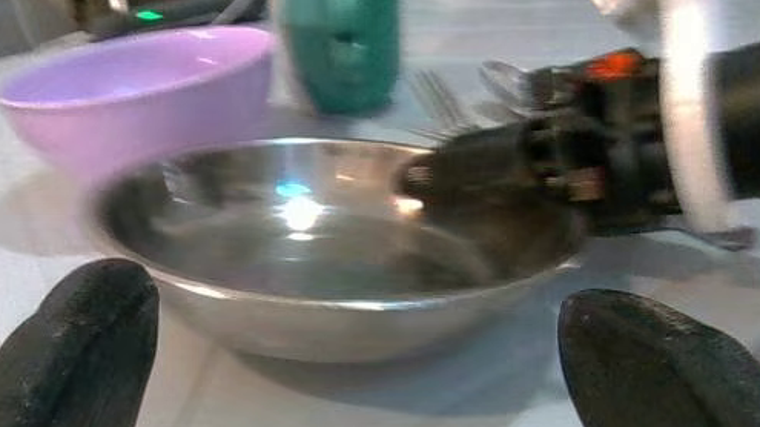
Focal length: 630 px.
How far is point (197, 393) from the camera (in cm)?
20.4
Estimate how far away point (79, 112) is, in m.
0.267
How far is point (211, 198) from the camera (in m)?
0.266
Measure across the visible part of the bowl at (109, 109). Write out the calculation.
Real span ≈ 12.5 cm
Endpoints: (20, 137), (271, 59)
Apparent span = sqrt((271 - 20)^2 + (137 - 59)^2) = 263 px
